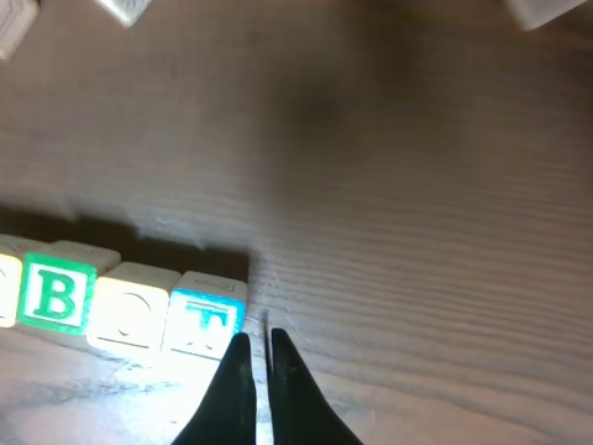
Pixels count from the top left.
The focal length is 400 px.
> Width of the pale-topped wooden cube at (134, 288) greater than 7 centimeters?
No.
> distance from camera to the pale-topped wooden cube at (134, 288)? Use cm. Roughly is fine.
Close to 16 centimeters.
